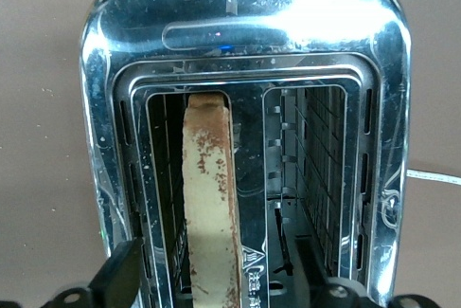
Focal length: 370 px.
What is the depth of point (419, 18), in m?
0.325
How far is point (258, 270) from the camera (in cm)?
18.8
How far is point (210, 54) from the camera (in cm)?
15.3
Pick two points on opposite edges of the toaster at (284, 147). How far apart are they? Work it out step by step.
Physical size ≈ 14.8 cm
Edge pixels: (89, 149), (406, 146)
Size in the image = √((406 − 89)² + (149 − 146)²) = 317 px
